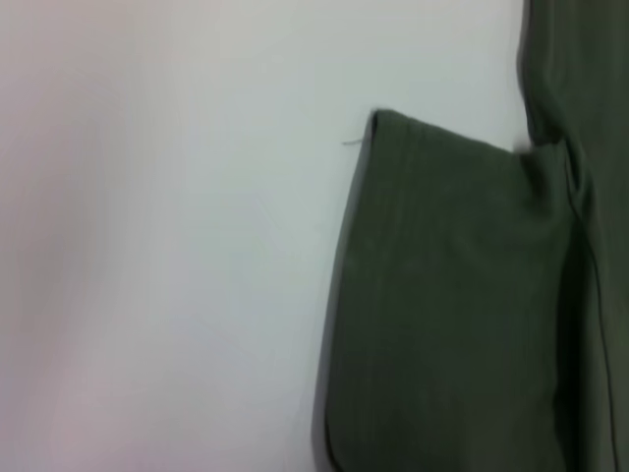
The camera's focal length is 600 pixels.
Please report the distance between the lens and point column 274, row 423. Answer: Depth: 7 in.
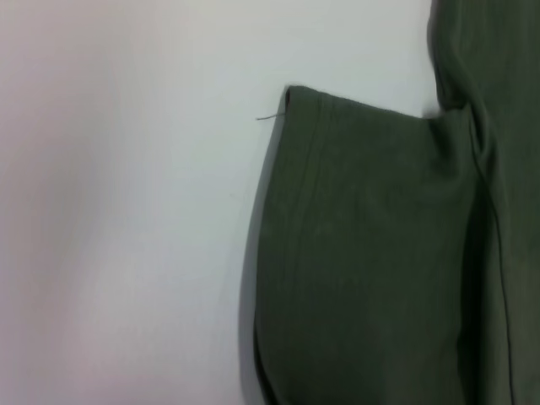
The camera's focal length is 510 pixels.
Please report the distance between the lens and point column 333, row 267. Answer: Depth: 8 in.
